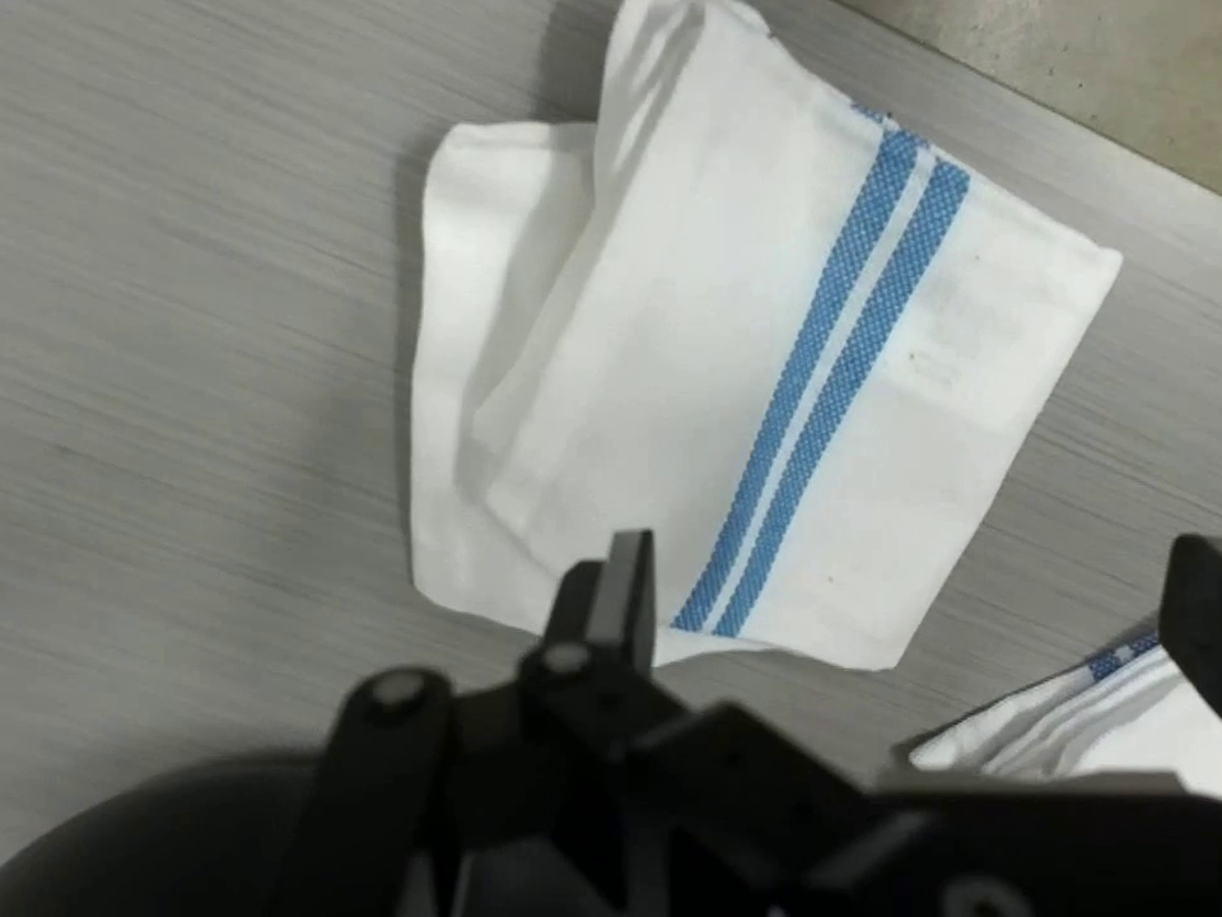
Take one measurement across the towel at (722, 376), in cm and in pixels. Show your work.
Actual size ~ 18.0 cm
Opposite edges: (424, 213), (981, 518)
Apparent size = sqrt((981 - 424)**2 + (518 - 213)**2) = 635 px
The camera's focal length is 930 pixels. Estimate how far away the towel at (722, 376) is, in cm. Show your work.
Distance from the camera = focal length * actual size / apparent size = 930 * 18.0 / 635 = 26.4 cm
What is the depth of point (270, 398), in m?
0.267
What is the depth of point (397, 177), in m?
0.247
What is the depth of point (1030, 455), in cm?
28.3
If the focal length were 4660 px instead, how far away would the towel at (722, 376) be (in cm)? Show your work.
Distance from the camera = focal length * actual size / apparent size = 4660 * 18.0 / 635 = 132.1 cm
